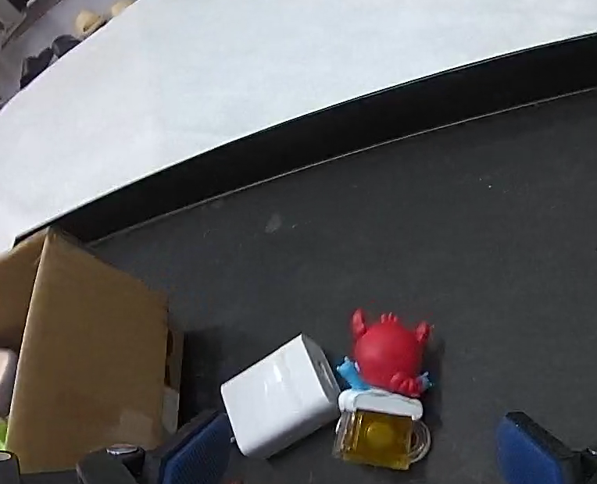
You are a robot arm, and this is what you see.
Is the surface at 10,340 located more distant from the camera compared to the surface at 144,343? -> Yes.
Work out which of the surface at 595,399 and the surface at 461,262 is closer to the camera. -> The surface at 595,399.
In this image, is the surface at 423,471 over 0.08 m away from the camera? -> Yes.
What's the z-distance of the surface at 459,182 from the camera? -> 0.258 m.
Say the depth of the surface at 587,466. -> 0.084 m.
